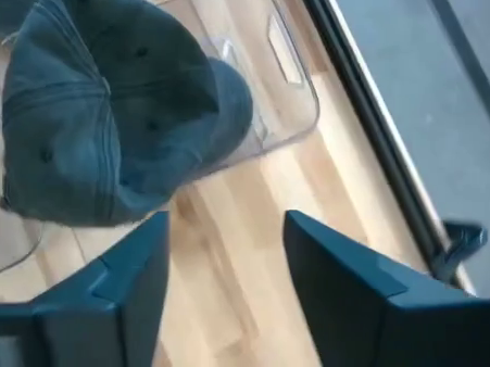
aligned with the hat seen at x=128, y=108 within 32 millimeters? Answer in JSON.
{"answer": false}
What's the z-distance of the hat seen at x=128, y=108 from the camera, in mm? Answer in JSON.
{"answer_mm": 252}
